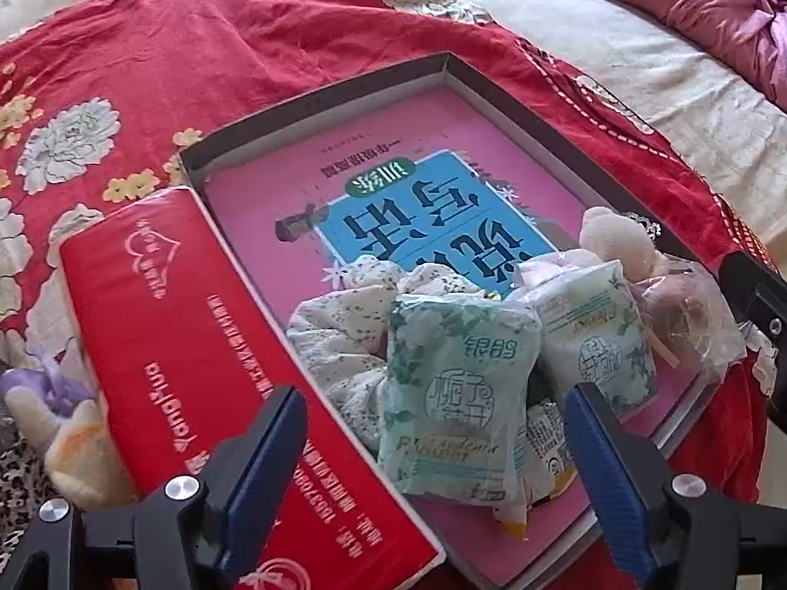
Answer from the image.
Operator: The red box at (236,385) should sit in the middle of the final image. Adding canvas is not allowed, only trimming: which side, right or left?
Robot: Right
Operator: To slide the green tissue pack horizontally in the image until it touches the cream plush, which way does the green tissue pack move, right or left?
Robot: Right
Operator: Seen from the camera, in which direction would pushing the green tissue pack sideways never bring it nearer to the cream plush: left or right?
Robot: Left
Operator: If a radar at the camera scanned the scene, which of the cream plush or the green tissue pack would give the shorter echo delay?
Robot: The green tissue pack
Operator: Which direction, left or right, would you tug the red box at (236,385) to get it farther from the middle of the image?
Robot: Left
